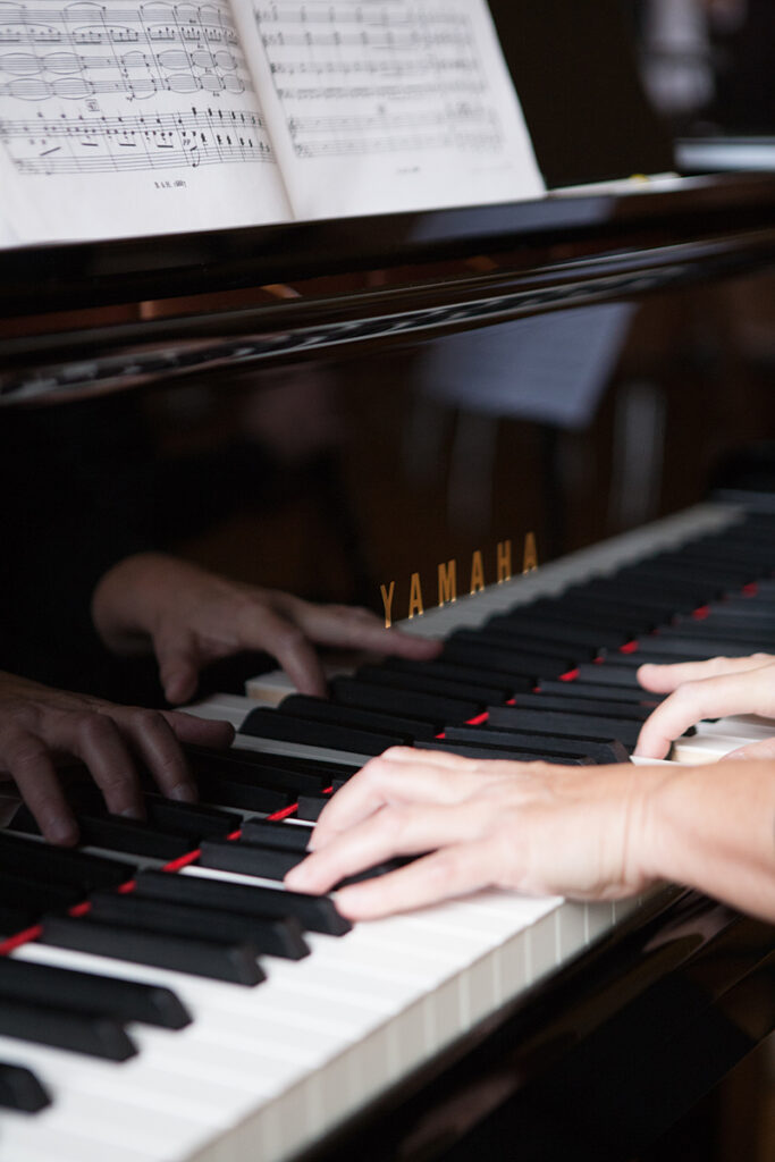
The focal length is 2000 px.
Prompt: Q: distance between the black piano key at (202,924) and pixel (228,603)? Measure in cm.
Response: ~22.1 centimetres

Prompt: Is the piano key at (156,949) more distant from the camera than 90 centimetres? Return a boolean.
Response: false

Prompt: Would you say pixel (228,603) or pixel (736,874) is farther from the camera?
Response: pixel (228,603)

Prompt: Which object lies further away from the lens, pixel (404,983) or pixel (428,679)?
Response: pixel (428,679)

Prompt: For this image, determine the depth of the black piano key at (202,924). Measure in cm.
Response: ~73.8 centimetres

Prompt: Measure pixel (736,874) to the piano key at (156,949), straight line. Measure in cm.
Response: ~22.9 centimetres

